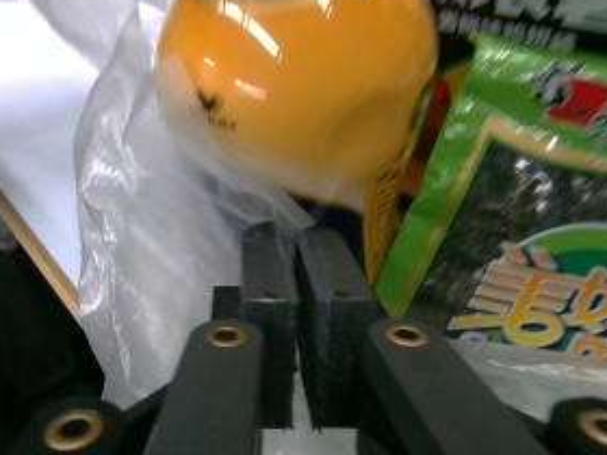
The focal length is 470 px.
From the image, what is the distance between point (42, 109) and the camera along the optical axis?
0.315m

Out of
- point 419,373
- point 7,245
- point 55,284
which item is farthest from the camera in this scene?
point 7,245

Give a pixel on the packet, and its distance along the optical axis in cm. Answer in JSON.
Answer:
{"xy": [569, 219], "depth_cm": 12.5}

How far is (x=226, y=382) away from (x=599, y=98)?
0.363 ft

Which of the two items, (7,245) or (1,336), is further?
(7,245)

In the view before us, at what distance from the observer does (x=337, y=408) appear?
80 mm

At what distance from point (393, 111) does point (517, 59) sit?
0.053m

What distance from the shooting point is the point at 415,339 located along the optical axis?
75 mm

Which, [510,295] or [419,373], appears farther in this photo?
[510,295]

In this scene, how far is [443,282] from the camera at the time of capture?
0.461 ft

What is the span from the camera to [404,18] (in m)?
0.090

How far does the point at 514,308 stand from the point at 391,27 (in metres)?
0.085

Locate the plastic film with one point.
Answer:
(135, 239)

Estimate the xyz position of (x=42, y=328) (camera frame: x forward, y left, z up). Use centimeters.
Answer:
(30.3, 18.0, -7.0)

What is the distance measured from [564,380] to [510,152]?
0.186 ft

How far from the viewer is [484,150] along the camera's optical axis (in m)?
0.131

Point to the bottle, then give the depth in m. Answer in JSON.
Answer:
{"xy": [291, 76], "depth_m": 0.084}

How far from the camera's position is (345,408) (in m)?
0.081

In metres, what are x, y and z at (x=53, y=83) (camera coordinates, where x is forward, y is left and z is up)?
(0.333, 0.188, 0.109)

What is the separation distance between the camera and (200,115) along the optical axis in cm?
9.0
